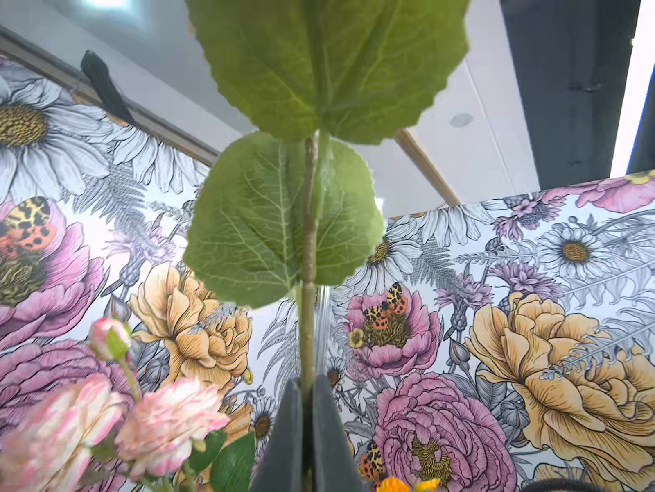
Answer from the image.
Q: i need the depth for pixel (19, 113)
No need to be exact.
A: About 45 cm from the camera.
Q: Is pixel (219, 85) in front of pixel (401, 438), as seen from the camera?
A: yes
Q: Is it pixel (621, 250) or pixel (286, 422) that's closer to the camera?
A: Closer: pixel (286, 422)
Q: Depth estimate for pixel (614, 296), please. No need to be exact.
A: It's roughly 61 cm from the lens.
